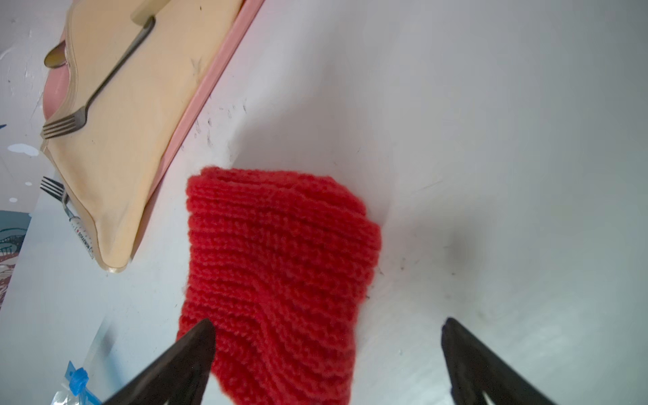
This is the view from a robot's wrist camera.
In which lateral direction, left or right, does the pink tray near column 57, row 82 sit relative to the gripper?
A. right
B. left

B

Measure how far the pink tray sits above or below the gripper's centerline in the wrist view.
A. up by 3.3 inches
B. down by 3.3 inches

A

how far do the fingers have to go forward to get to the pink tray
A. 10.4 inches
B. 5.6 inches
C. 19.4 inches

A

